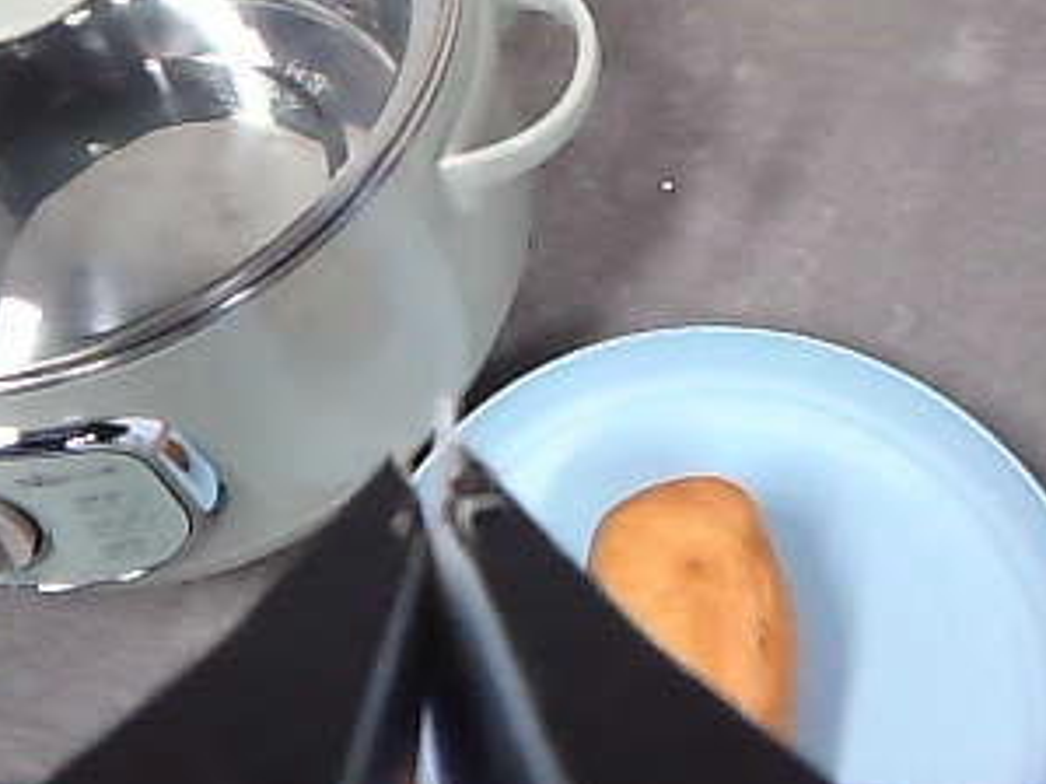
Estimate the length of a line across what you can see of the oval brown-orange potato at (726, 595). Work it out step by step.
Actual size ≈ 5.7 cm
Endpoints: (629, 498), (795, 664)
Apparent size = √((795 - 629)² + (664 - 498)²) = 235 px
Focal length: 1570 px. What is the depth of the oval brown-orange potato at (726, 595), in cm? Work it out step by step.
Depth = focal length × actual size / apparent size = 1570 × 5.7 / 235 = 38.1 cm
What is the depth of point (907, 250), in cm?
50.4
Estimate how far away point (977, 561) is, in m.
0.433
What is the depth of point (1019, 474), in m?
0.427
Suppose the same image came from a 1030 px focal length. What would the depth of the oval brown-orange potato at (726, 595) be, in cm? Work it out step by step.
Depth = focal length × actual size / apparent size = 1030 × 5.7 / 235 = 25.0 cm
